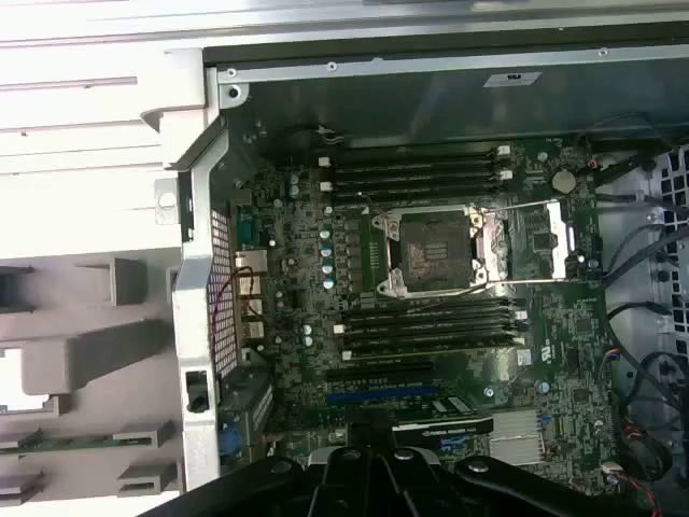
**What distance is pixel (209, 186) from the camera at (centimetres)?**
22 centimetres.

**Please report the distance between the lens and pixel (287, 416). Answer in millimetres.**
321 millimetres.

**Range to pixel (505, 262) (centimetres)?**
36 centimetres.

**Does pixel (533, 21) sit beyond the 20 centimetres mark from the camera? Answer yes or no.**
Yes.

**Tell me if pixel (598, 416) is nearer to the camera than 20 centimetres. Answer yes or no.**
No.

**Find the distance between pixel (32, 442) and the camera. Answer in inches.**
14 inches.

